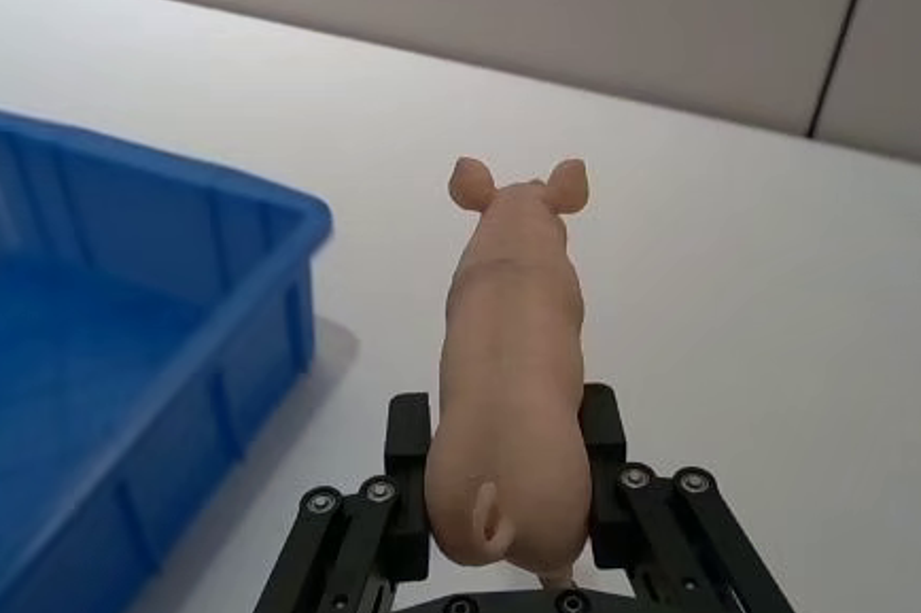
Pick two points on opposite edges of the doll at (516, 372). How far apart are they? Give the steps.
True span ≈ 2.8 cm
Endpoints: (440, 372), (582, 372)
Span in the image = 582 - 440 = 142 px
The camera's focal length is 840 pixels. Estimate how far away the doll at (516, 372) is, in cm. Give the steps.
Depth = focal length × true span / span in the image = 840 × 2.8 / 142 = 16.6 cm
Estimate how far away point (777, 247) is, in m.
0.42
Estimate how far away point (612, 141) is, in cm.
49.5
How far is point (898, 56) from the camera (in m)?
0.47
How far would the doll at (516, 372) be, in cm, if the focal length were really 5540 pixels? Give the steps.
Depth = focal length × true span / span in the image = 5540 × 2.8 / 142 = 109.2 cm
